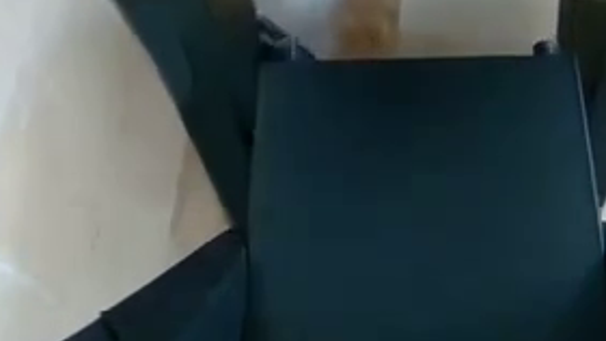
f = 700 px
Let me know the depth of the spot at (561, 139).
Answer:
97 mm
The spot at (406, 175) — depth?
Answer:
97 mm
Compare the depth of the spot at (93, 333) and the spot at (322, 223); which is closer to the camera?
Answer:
the spot at (93, 333)
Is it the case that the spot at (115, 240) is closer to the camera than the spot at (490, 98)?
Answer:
no
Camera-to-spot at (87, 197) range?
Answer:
157 mm
